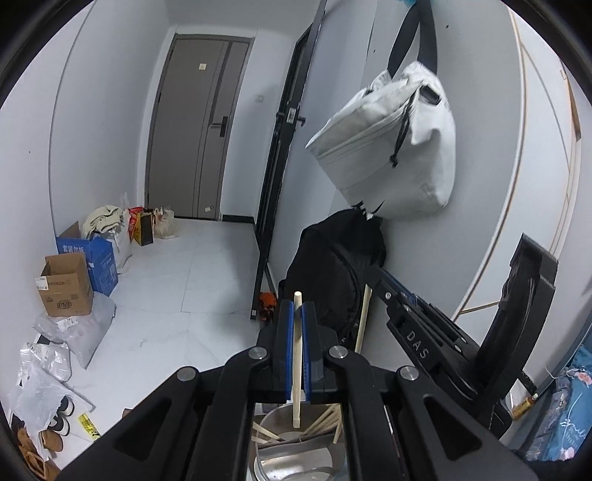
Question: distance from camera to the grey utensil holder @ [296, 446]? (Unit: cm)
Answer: 20.4 cm

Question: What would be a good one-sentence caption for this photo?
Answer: A black gripper holds a wooden stick above a metal container, with a hallway and a closed door behind it.

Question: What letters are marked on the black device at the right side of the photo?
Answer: The letters DAS

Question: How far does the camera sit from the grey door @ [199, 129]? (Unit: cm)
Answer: 181.2 cm

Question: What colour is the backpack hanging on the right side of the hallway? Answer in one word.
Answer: Black

